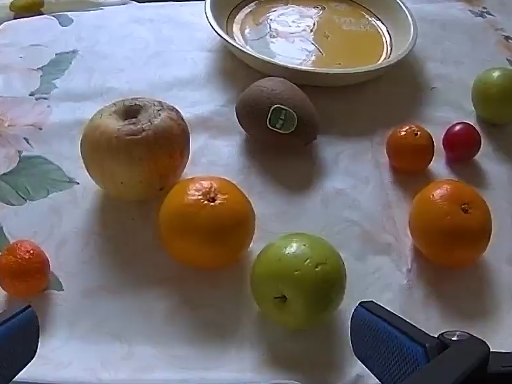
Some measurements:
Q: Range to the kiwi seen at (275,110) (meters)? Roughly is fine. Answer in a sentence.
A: Along the camera's viewing axis, the kiwi seen at (275,110) is 0.33 meters out.
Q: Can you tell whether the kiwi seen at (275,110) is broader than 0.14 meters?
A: No
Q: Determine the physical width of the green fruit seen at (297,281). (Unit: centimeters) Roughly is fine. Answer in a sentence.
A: Side to side, the width of the green fruit seen at (297,281) is about 5 centimeters.
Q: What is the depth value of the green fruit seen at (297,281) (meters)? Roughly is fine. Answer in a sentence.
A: The distance from the camera to the green fruit seen at (297,281) is 0.24 meters.
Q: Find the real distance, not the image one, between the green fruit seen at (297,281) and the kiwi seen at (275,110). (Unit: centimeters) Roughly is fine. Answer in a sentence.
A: A straight line from the green fruit seen at (297,281) to the kiwi seen at (275,110) would be 14 centimeters long.
